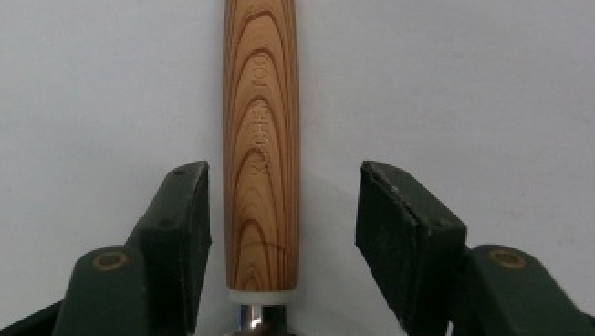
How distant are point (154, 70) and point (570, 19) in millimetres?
136

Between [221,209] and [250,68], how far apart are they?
0.05m

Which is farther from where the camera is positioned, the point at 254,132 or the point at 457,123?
the point at 457,123

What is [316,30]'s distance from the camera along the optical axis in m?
0.13

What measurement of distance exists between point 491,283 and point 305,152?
0.08 meters

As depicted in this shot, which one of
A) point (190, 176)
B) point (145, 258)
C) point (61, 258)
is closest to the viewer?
point (145, 258)

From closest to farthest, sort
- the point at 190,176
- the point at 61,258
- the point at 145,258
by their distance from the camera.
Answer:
the point at 145,258
the point at 190,176
the point at 61,258

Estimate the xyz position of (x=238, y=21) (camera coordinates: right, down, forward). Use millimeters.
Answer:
(-17, -43, 115)

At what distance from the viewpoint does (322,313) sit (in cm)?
13.0

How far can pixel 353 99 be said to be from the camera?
0.434 ft

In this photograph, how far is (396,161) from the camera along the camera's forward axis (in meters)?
0.13

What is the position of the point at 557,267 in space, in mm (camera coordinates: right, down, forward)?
(84, 32, 134)

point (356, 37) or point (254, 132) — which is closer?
point (254, 132)

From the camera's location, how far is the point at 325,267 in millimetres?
130

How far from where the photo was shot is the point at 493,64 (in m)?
0.14

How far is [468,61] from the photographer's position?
0.441 feet

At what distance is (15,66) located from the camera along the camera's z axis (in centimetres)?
12.7

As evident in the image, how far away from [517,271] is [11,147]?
147mm

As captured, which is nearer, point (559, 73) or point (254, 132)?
point (254, 132)

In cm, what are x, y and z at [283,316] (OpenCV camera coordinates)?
(-0.4, 4.4, 11.7)

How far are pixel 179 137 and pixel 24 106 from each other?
5.4 centimetres

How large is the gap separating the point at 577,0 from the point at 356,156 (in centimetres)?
8.6

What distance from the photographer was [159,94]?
12.9 centimetres
